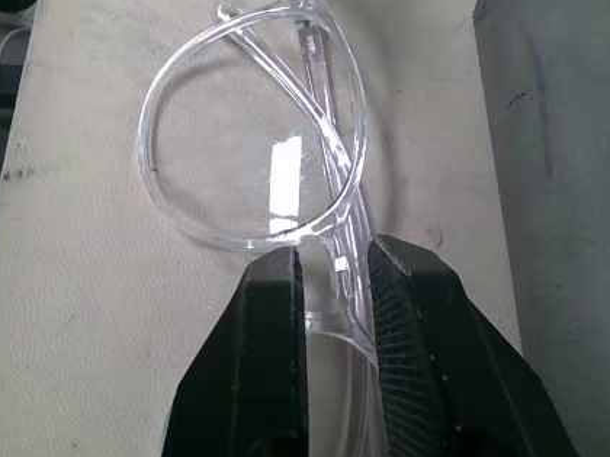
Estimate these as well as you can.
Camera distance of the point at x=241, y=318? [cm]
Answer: Approx. 7.3 cm.
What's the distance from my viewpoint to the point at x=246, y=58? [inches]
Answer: Approx. 5.2 in.
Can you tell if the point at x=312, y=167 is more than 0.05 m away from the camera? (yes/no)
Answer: Yes.
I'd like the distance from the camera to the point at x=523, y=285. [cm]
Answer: Approx. 11.3 cm.
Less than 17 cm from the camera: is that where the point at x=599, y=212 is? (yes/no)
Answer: Yes.
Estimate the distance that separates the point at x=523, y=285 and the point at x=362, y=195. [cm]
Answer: Approx. 3.6 cm.
